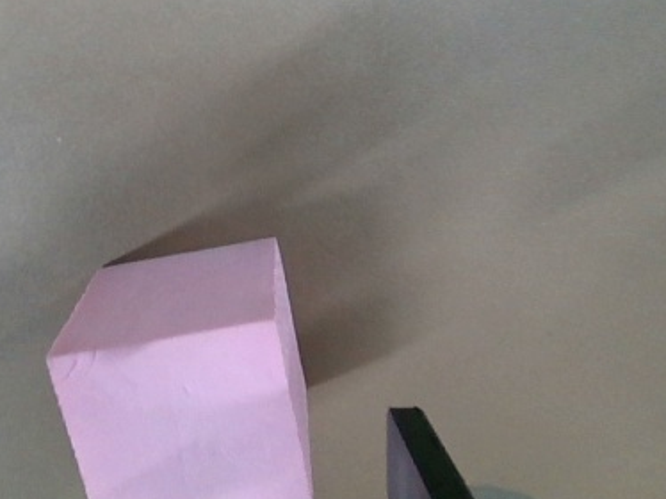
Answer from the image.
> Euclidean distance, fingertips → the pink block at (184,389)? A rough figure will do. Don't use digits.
One centimetre.
